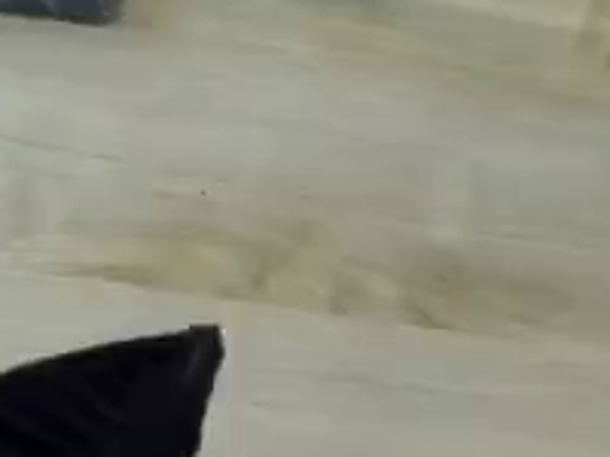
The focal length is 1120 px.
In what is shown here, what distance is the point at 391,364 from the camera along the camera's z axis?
1.578ft

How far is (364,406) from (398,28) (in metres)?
0.206

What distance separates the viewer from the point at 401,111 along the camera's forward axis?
546 mm

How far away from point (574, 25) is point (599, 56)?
0.023 m

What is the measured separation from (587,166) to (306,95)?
14.1cm

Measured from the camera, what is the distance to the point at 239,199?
0.523m

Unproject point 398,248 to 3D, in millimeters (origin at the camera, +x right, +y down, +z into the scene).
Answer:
(43, 9, 508)

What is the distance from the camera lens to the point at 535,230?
0.513 meters

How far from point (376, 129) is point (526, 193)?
0.079 meters

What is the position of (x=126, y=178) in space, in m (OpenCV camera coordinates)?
(-0.080, -0.023, 0.530)

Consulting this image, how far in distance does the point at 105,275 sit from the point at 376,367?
126 mm

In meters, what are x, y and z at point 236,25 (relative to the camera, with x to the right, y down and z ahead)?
(-0.033, -0.102, 0.575)

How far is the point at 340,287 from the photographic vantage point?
19.66 inches

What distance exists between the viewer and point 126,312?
0.496 m

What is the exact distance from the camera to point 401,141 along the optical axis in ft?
1.766

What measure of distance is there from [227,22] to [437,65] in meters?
0.108

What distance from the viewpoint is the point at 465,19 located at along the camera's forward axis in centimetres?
57.4

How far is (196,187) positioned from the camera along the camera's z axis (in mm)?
528
